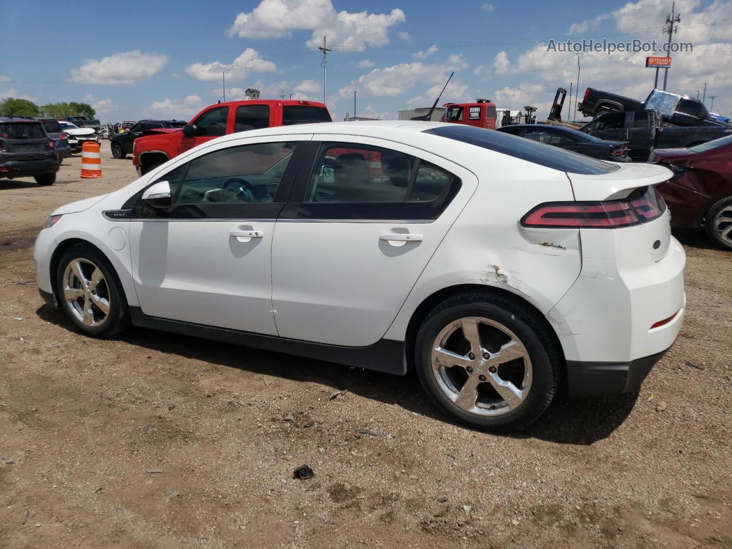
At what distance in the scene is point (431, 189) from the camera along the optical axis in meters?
3.15

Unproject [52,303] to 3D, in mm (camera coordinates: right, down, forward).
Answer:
(-2508, 236, 4688)

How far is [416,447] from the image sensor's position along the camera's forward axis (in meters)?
3.06

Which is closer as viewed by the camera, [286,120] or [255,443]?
[255,443]

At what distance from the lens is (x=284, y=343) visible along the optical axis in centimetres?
369

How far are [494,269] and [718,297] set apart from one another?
3.84m

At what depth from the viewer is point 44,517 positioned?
2539mm

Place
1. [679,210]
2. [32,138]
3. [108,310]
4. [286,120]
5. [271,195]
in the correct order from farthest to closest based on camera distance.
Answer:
[32,138], [286,120], [679,210], [108,310], [271,195]

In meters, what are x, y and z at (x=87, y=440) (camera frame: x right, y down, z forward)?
(-1.50, 0.89, 3.15)

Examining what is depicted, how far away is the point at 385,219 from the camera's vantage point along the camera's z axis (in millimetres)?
3215

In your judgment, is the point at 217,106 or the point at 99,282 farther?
the point at 217,106

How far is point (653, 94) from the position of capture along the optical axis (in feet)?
63.7

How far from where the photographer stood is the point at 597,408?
11.4 feet

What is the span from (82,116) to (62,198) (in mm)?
50704

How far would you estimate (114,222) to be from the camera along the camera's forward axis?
13.9ft

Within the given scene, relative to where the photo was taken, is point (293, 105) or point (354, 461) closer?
point (354, 461)

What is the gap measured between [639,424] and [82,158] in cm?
1778

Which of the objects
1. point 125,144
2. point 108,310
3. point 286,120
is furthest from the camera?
point 125,144

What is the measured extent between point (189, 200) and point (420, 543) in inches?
106

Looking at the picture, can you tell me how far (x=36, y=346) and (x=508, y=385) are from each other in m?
3.52

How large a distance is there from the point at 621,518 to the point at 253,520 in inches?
62.2

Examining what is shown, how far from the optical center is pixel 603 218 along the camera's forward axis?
2.76 metres

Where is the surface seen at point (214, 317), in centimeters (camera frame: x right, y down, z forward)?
(-101, 28, 389)
